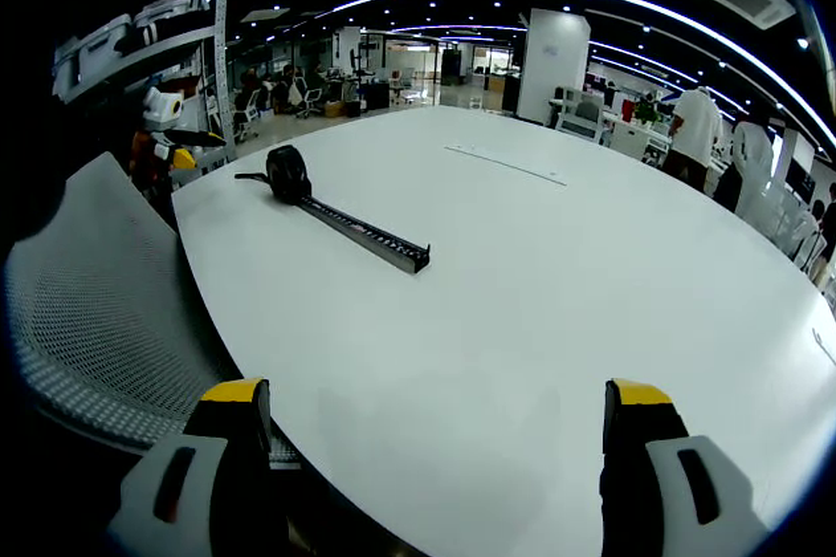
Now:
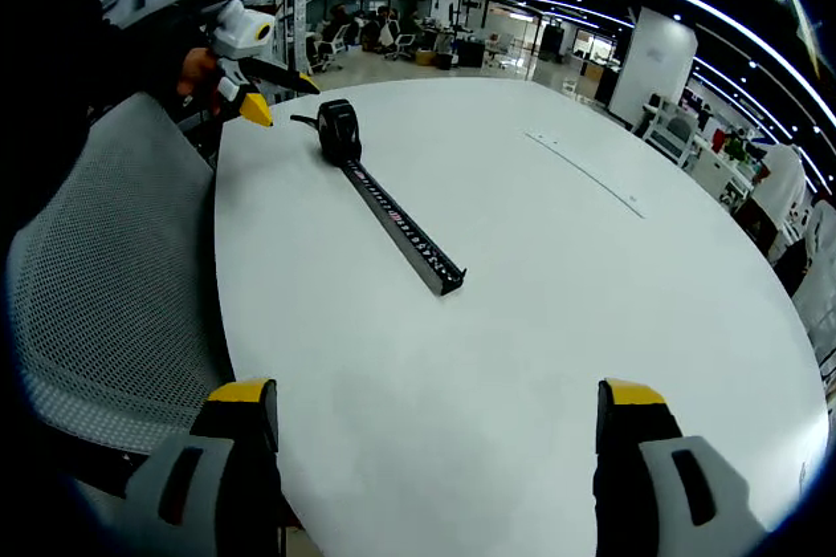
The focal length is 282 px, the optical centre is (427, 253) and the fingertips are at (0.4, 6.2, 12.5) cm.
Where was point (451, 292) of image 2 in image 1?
[422, 269]
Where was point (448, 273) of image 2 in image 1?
[416, 253]
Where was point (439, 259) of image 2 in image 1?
[404, 246]
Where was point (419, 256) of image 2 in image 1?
[387, 249]
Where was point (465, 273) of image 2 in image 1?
[430, 249]
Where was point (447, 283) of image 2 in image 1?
[417, 261]
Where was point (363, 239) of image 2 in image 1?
[331, 249]
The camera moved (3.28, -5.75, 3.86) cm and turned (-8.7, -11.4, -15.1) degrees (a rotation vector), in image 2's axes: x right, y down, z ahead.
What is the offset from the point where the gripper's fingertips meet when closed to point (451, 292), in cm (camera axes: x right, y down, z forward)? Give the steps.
Match in image 1: (422, 269)
Lens distortion: small
Corrected for the turn = (422, 269) rotated by (8.7, 11.4, 15.1) degrees = (480, 232)
Disparity in y = 232 − 292 = -60 px
Pixels from centre = 232 − 253 = -21 px
Depth = (focal length × move down − pixels from centre × move ahead) / disparity = (282 × (-5.75) − (-21) × 3.86) / (-60) = (-1621.5 − (-81.06)) / (-60) = -1540.44 / (-60) = 25.7 cm
Right of the camera = (x − centre x) × depth / focal length = (451 − 427) × 25.7 / 282 = 2.2 cm
Down from the camera = (y − centre y) × depth / focal length = (292 − 253) × 25.7 / 282 = 3.6 cm
Offset = (right, down, depth) − fingertips = (2.2, 3.6, 25.7) − (0.4, 6.2, 12.5) = (1.8, -2.6, 13.2) cm
Between the fingers? no
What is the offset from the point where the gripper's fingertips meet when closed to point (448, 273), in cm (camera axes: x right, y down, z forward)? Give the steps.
Match in image 1: (416, 253)
Lens distortion: small
Corrected for the turn = (416, 253) rotated by (8.7, 11.4, 15.1) degrees = (478, 214)
Disparity in y = 214 − 273 = -59 px
Pixels from centre = 214 − 253 = -39 px
Depth = (focal length × move down − pixels from centre × move ahead) / disparity = (282 × (-5.75) − (-39) × 3.86) / (-59) = (-1621.5 − (-150.54)) / (-59) = -1470.96 / (-59) = 24.9 cm
Right of the camera = (x − centre x) × depth / focal length = (448 − 427) × 24.9 / 282 = 1.9 cm
Down from the camera = (y − centre y) × depth / focal length = (273 − 253) × 24.9 / 282 = 1.8 cm
Offset = (right, down, depth) − fingertips = (1.9, 1.8, 24.9) − (0.4, 6.2, 12.5) = (1.5, -4.4, 12.4) cm
Between the fingers? no
